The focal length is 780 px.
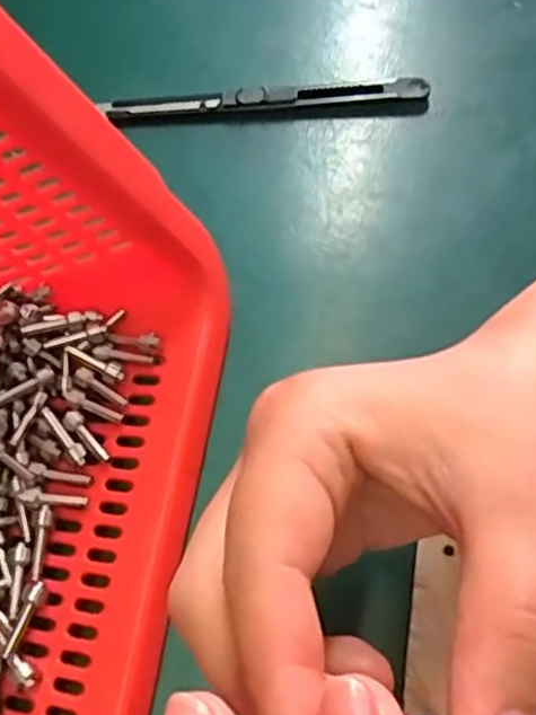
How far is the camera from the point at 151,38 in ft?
1.14

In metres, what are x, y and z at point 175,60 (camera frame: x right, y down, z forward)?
(-0.042, -0.134, 0.339)

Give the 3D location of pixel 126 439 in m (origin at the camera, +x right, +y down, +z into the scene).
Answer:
(-0.048, 0.028, 0.267)

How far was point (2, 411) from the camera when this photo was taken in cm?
26.5

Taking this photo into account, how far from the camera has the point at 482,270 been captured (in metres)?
0.29

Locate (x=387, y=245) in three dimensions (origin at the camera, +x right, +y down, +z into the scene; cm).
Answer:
(4.6, -4.4, 30.1)

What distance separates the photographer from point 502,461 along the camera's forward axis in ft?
0.55

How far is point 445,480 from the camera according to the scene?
169 mm

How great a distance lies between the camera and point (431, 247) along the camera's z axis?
29.9cm

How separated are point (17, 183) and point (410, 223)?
0.15 metres

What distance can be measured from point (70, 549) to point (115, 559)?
0.67 inches

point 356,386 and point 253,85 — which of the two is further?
point 253,85

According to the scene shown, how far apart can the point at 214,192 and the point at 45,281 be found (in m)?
0.08

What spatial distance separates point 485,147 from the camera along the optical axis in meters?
0.32

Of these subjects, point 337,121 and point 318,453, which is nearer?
point 318,453

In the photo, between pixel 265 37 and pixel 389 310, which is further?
pixel 265 37

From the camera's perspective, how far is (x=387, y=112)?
0.32 metres

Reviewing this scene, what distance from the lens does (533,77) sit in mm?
326

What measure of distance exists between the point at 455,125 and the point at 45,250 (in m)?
0.17

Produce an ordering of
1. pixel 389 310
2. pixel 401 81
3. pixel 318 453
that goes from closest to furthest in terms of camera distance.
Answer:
1. pixel 318 453
2. pixel 389 310
3. pixel 401 81

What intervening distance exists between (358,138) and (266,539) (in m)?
0.21

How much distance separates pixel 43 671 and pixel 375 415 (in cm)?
13.9

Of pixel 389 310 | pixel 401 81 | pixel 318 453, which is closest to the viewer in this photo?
pixel 318 453
